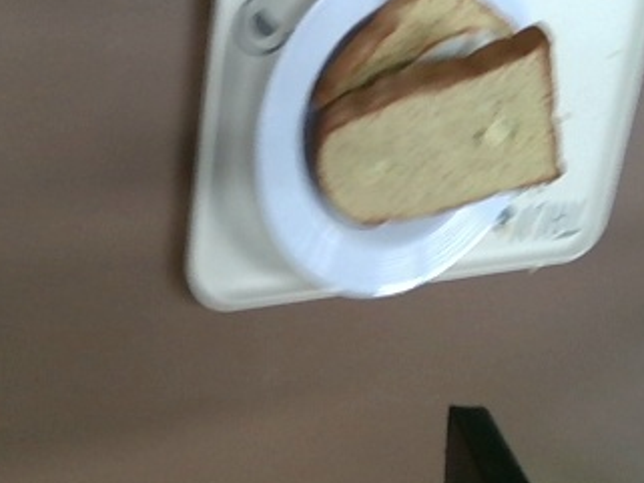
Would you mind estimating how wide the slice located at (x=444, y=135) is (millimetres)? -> 139 mm
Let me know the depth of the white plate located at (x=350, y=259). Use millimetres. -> 499 mm
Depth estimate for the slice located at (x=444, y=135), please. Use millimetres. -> 447 mm
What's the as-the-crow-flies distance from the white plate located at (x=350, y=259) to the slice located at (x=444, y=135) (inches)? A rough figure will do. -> 4 in
